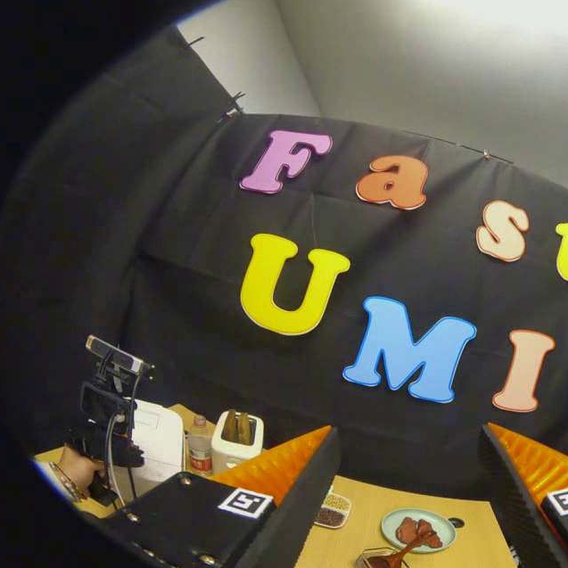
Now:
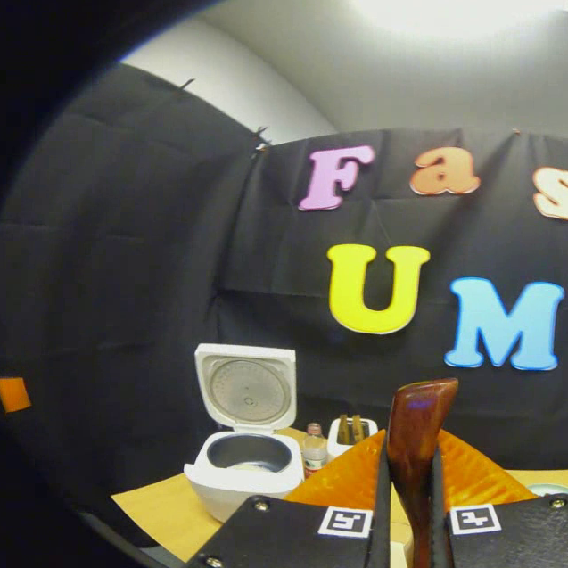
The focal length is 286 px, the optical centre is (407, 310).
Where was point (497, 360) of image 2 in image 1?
[394, 384]
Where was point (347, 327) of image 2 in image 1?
[252, 320]
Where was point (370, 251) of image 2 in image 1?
[292, 248]
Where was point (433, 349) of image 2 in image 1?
[333, 361]
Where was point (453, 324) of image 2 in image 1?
[358, 340]
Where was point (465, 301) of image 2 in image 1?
[374, 320]
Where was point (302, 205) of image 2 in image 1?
[243, 183]
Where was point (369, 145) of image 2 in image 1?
[330, 136]
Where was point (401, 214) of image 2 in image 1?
[336, 215]
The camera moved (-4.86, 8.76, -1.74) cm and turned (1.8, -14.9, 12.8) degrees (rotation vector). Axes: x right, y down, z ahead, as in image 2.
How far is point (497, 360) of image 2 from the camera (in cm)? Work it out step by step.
Match in image 1: (394, 384)
Lens distortion: too large to triangulate
Depth by eye ≈ 82.8 cm
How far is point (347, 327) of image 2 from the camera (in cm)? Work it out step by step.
Match in image 1: (252, 320)
Lens distortion: too large to triangulate
Depth by eye ≈ 89.1 cm
